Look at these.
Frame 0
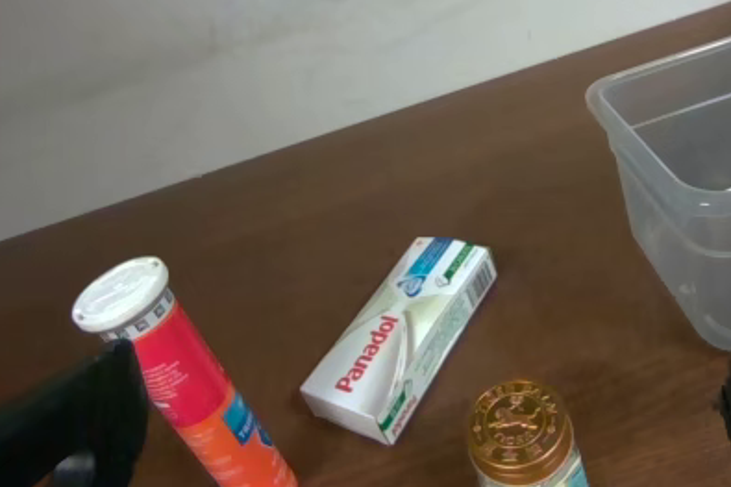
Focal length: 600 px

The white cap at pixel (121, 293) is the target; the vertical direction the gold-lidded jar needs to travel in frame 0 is up.
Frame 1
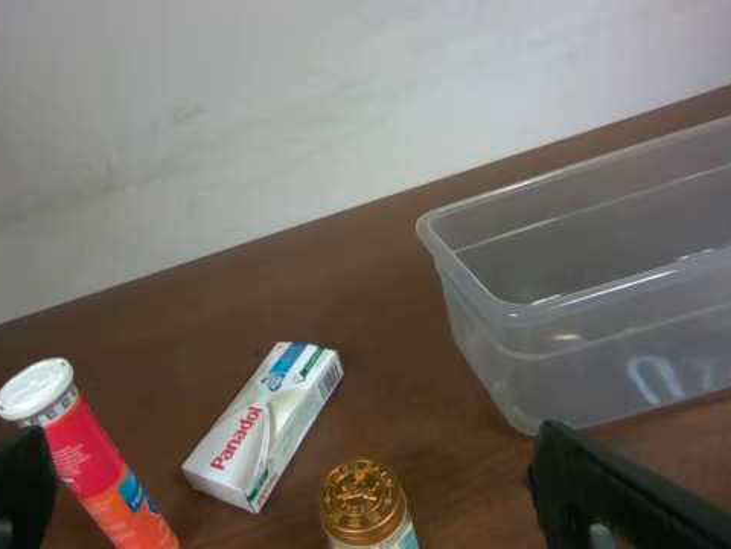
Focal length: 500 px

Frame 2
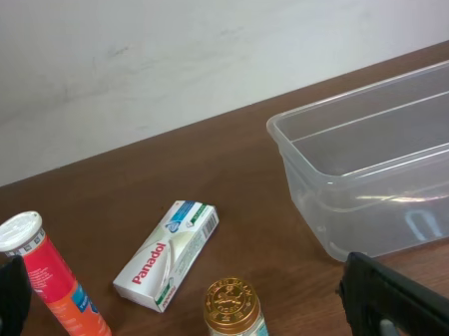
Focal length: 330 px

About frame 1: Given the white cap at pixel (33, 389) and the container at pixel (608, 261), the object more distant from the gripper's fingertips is the container.
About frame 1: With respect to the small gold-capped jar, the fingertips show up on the left side of the frame.
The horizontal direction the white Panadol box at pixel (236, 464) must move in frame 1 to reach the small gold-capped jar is right.
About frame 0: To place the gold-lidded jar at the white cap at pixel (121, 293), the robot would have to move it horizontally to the left in the image.
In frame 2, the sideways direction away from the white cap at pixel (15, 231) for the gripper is right.
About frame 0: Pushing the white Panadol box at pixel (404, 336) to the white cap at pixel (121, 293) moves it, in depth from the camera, closer
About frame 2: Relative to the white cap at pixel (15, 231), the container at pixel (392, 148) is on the right in the image.
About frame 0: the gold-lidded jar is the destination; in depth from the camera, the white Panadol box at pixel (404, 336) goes closer
